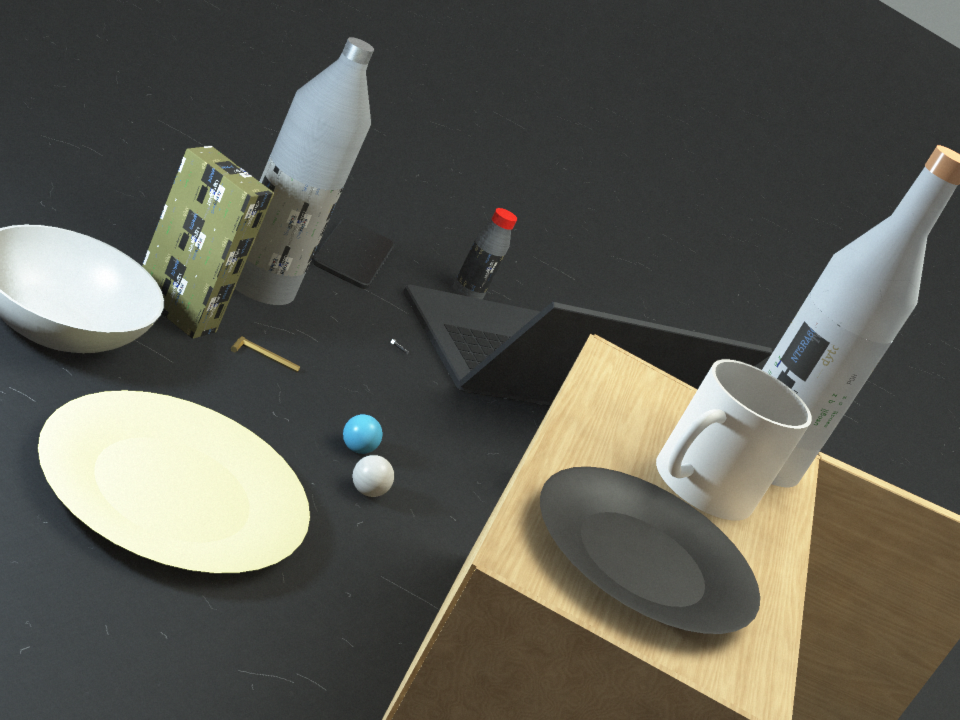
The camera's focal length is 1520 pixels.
the hex key located at (264, 353) distance to camera ... 1.62 m
depth to the mug located at (733, 440) ... 1.14 m
3D distance between the bottle located at (308, 174) and the ball located at (373, 476) ... 0.37 m
depth at the spot at (181, 409) ... 1.45 m
the spot at (839, 336) vs the bottle located at (308, 174) nearer camera ... The spot at (839, 336)
camera-nearest of the spot at (826, 72) and the spot at (334, 635) ... The spot at (334, 635)
depth of the ball located at (373, 476) ... 1.46 m
the spot at (668, 71) depth from viewpoint ... 3.43 m
